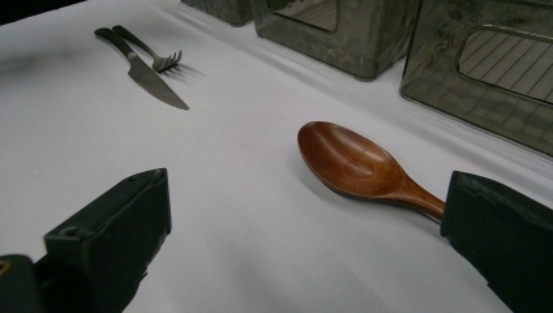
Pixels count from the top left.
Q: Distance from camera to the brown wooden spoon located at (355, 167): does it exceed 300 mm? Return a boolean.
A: False
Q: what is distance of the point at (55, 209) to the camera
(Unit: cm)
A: The estimated depth of the point at (55, 209) from the camera is 17.8 cm.
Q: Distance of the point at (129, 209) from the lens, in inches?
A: In camera coordinates, the point at (129, 209) has a depth of 2.6 in.
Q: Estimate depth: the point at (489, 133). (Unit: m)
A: The camera sees the point at (489, 133) at a depth of 0.179 m.
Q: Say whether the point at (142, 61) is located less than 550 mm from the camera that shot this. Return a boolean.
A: True
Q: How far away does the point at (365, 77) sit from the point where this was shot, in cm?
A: The point at (365, 77) sits 22.6 cm from the camera.
